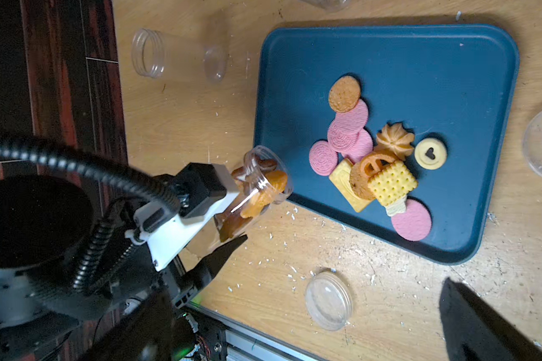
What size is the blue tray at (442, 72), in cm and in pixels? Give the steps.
Physical span ≈ 30.7 cm
Opposite edges: (257, 99), (501, 152)
Apparent span = √((501 - 257)² + (152 - 99)²) = 250 px
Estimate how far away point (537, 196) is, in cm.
24.8
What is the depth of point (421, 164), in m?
0.295
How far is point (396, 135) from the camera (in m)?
0.307
